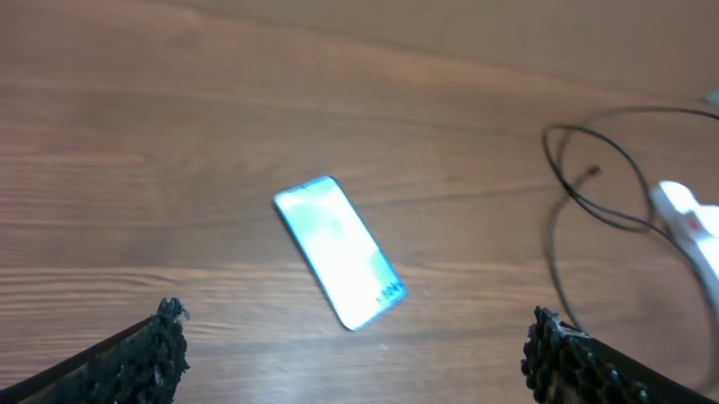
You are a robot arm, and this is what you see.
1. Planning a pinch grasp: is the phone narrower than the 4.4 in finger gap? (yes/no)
Yes
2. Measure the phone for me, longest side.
Estimated 6.3 in.
